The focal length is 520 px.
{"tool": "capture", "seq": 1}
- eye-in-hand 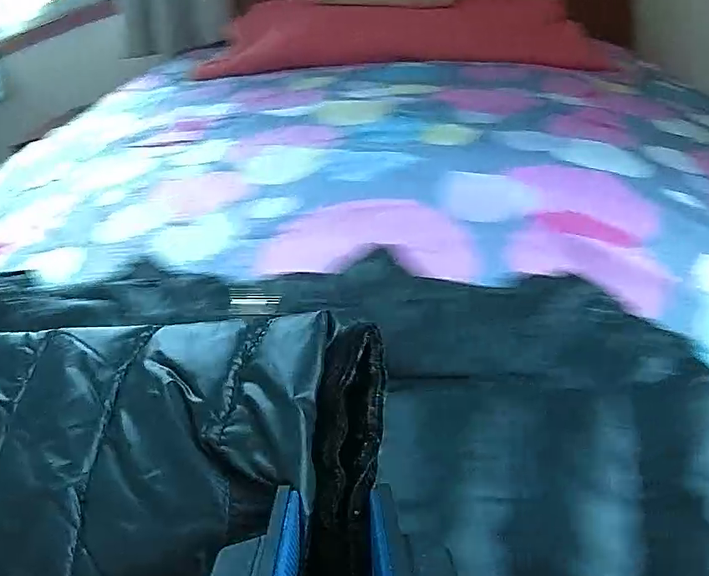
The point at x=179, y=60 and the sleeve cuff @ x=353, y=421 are 152.2 cm apart.
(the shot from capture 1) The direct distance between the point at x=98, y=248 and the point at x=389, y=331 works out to 31.2 cm.
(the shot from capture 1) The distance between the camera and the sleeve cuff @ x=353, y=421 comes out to 12.2 cm.
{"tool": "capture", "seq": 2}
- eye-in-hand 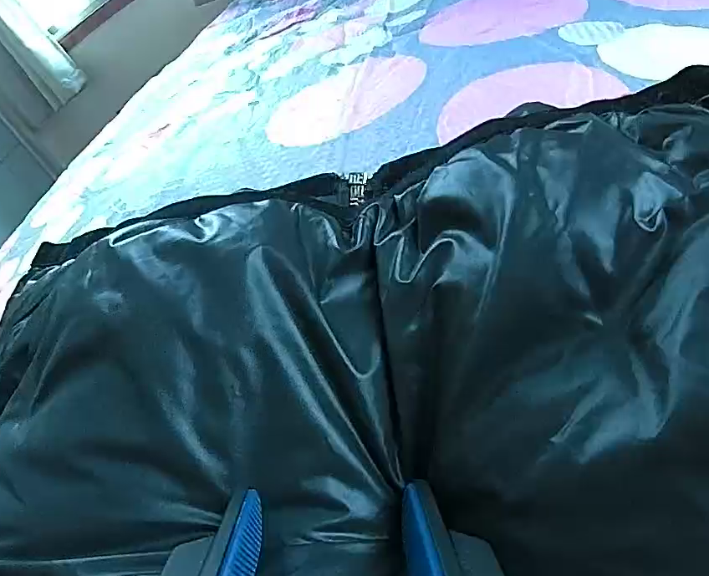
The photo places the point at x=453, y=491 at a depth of 11.0 cm.
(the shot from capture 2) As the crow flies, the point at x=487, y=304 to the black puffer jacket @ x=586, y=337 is 2.7 cm.
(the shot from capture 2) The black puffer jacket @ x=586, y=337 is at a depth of 11.9 cm.
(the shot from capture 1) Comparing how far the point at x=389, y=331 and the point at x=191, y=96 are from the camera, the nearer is the point at x=389, y=331.
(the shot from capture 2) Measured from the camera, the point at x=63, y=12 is 181.4 cm away.
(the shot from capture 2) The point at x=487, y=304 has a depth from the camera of 12.9 cm.
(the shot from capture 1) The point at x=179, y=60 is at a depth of 136.4 cm.
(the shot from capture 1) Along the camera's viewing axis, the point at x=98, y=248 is 42.6 cm out.
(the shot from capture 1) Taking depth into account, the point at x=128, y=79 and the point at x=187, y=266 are 160.9 cm apart.
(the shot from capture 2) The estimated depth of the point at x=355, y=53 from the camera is 46.7 cm.
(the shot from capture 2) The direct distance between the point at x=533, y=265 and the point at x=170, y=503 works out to 11.5 cm.
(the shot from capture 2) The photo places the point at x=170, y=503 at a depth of 11.9 cm.
